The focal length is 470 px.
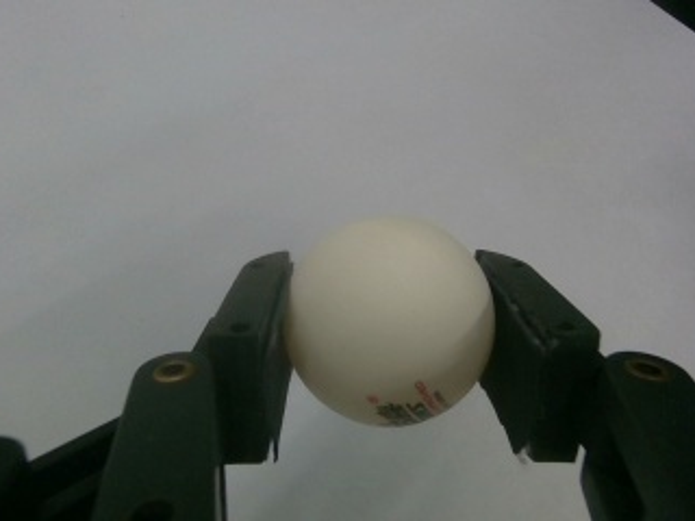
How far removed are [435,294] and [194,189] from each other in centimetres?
17.1

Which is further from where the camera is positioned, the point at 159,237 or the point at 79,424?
the point at 159,237

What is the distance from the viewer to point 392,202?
23.7 cm

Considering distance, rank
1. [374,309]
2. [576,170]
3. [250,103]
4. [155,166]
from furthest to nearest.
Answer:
[576,170] → [250,103] → [155,166] → [374,309]

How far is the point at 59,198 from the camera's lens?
195 mm

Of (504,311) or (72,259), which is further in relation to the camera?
(72,259)

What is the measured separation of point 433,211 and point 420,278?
177mm

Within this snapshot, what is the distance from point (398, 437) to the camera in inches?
7.13

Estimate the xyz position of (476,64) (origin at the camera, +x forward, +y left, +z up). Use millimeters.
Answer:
(310, -85, 129)

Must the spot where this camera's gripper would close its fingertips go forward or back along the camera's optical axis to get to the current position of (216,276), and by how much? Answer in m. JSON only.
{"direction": "forward", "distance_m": 0.081}

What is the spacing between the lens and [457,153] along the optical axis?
0.265 metres

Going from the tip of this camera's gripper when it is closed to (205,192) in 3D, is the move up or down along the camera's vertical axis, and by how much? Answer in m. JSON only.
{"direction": "up", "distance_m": 0.039}

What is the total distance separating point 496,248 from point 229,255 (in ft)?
0.429

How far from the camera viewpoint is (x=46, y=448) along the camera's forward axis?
152 millimetres

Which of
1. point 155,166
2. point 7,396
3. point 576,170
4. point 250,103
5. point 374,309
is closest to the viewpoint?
point 374,309

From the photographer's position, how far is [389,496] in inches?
6.70

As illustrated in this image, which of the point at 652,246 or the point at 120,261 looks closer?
the point at 120,261

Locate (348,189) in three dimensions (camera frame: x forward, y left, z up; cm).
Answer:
(23.3, 0.0, 3.5)

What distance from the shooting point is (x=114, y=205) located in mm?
199

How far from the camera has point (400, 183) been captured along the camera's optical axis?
0.800ft

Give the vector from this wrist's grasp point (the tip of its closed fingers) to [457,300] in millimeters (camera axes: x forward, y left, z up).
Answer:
(-45, -9, 2)

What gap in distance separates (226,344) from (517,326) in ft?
0.140

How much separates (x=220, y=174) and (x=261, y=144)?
2.8 cm

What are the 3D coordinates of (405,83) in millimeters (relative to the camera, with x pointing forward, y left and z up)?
(283, -34, 106)

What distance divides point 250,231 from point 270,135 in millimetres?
58

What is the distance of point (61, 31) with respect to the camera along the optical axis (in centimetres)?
23.9

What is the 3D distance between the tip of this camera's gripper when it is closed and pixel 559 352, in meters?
0.057
